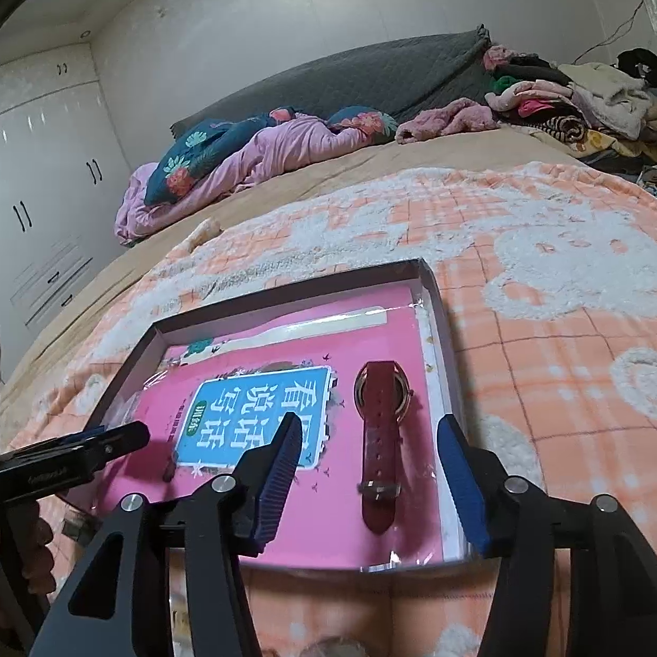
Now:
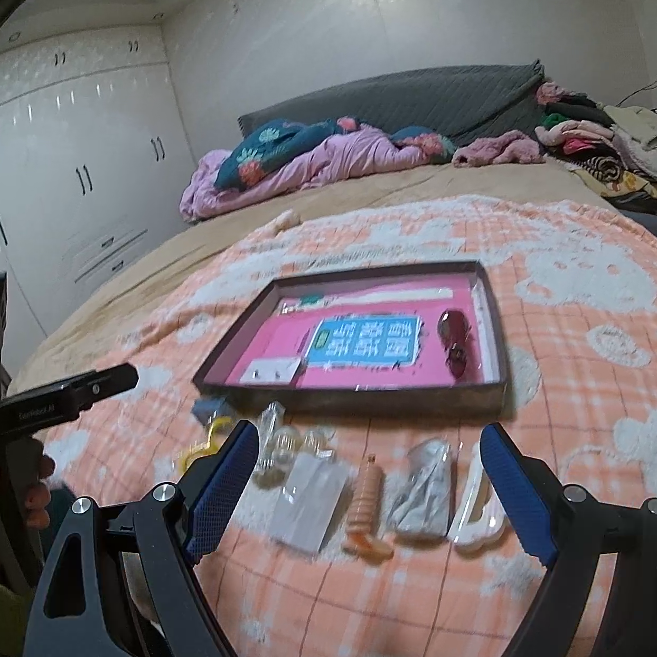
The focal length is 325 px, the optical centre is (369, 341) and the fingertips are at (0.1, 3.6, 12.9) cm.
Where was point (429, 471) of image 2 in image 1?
out of view
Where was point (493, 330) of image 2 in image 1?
[449, 384]
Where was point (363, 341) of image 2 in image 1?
[245, 422]
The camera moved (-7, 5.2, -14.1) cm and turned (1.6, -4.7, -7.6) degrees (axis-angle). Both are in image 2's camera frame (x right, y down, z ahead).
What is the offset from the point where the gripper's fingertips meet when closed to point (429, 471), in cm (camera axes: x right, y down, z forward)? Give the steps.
Same point in image 1: out of view, so can't triangulate
Depth by eye ≈ 20.6 cm
Right of the camera ≈ 4.1 cm
Down from the camera ≈ 8.8 cm
From the fingertips = (right, down, depth) - fingertips = (4.1, 8.8, 20.6) - (0.1, 3.6, 12.9) = (4.0, 5.2, 7.7) cm
Between the fingers? no
